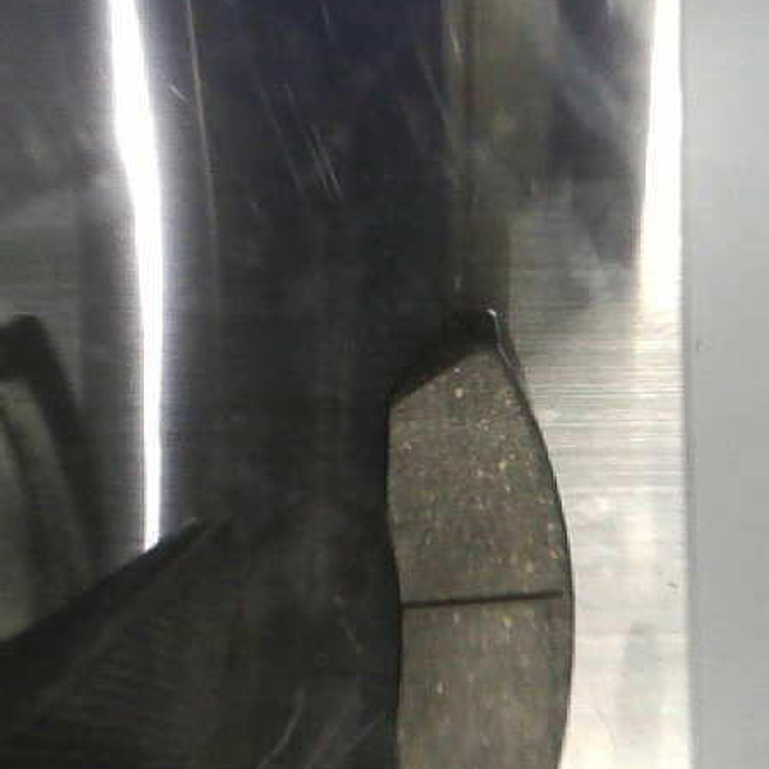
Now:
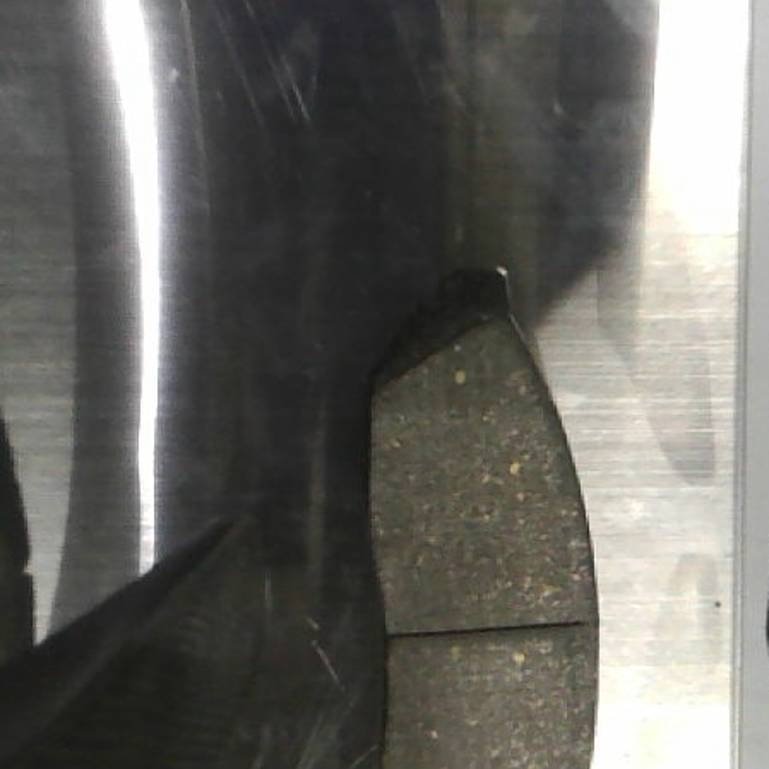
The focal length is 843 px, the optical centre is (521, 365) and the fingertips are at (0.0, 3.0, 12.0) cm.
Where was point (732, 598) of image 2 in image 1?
[684, 579]
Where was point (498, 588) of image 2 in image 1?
[490, 563]
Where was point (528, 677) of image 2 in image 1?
[516, 638]
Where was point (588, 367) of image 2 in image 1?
[561, 388]
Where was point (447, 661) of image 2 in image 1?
[450, 625]
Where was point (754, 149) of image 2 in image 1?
[691, 216]
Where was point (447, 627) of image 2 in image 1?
[450, 596]
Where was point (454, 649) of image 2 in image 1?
[455, 615]
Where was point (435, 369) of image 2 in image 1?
[440, 386]
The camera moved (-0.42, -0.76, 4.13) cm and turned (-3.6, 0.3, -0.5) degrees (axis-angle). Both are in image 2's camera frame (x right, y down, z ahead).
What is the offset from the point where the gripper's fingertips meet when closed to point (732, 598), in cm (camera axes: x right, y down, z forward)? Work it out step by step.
Same point in image 1: (684, 579)
Lens distortion: small
Without the rotation = (684, 579) rotated by (3.6, -0.3, 0.5) degrees = (676, 525)
Shift in y = 525 - 598 = -73 px
Pixels from centre = 525 - 365 = 160 px
Depth = (focal length · move down - pixels from centre · move ahead) / shift = (843 · (-0.76) - 160 · 4.13) / (-73) = (-640.68 - 660.8) / (-73) = -1301.48 / (-73) = 17.8 cm
Right of the camera = (x - centre x) · depth / focal length = (732 - 521) · 17.8 / 843 = 4.5 cm
Down from the camera = (y - centre y) · depth / focal length = (598 - 365) · 17.8 / 843 = 4.9 cm
Offset = (right, down, depth) - fingertips = (4.5, 4.9, 17.8) - (0.0, 3.0, 12.0) = (4.5, 1.9, 5.8) cm
Between the fingers? no
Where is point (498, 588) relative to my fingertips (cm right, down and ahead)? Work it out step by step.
Same point in image 1: (490, 563)
Lens distortion: small
Without the rotation = (490, 563) rotated by (3.6, -0.3, 0.5) degrees = (485, 508)
Shift in y = 508 - 588 = -80 px
Pixels from centre = 508 - 365 = 143 px
Depth = (focal length · move down - pixels from centre · move ahead) / shift = (843 · (-0.76) - 143 · 4.13) / (-80) = (-640.68 - 590.59) / (-80) = -1231.27 / (-80) = 15.4 cm
Right of the camera = (x - centre x) · depth / focal length = (498 - 521) · 15.4 / 843 = -0.4 cm
Down from the camera = (y - centre y) · depth / focal length = (588 - 365) · 15.4 / 843 = 4.1 cm
Offset = (right, down, depth) - fingertips = (-0.4, 4.1, 15.4) - (0.0, 3.0, 12.0) = (-0.4, 1.1, 3.4) cm
Between the fingers? no
